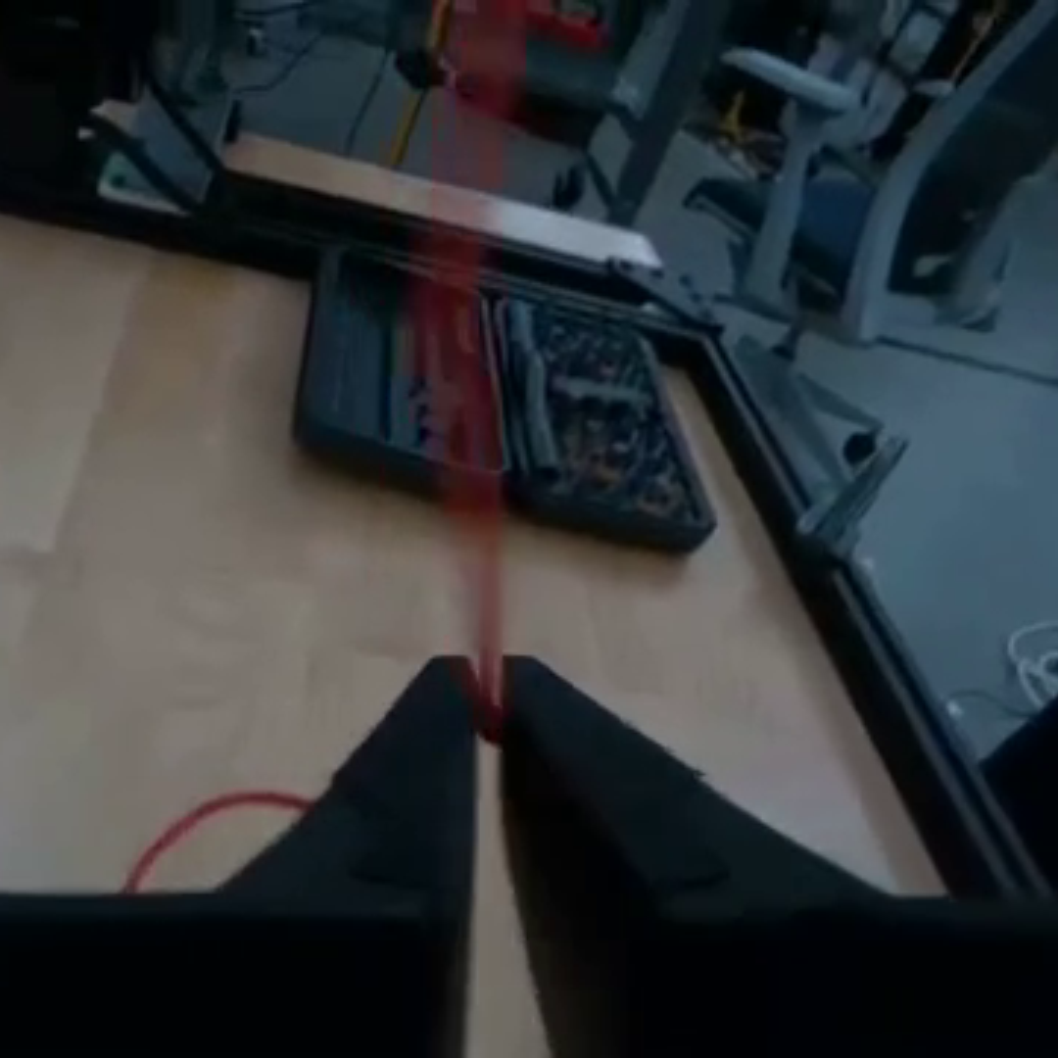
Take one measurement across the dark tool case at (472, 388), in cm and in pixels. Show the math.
Real size ≈ 17.8 cm
Opposite edges: (306, 346), (682, 441)
Size in pixels = √((682 − 306)² + (441 − 346)²) = 388 px
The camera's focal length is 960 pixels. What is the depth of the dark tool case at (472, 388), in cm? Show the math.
Depth = focal length × real size / size in pixels = 960 × 17.8 / 388 = 44.0 cm
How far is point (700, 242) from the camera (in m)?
2.633
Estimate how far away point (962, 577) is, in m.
1.977
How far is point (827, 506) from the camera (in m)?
0.418
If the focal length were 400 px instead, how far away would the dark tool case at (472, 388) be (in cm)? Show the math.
Depth = focal length × real size / size in pixels = 400 × 17.8 / 388 = 18.4 cm
